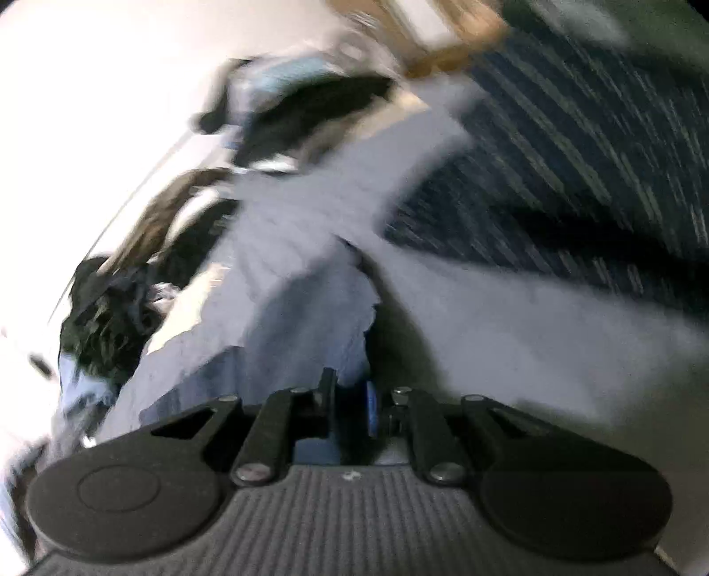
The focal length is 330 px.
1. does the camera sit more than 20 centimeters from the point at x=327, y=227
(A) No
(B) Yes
B
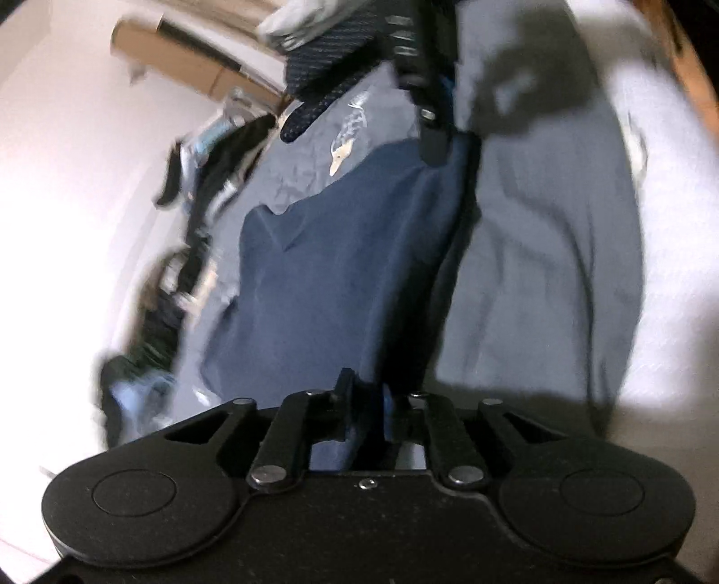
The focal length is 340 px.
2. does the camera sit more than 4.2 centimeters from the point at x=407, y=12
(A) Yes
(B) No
A
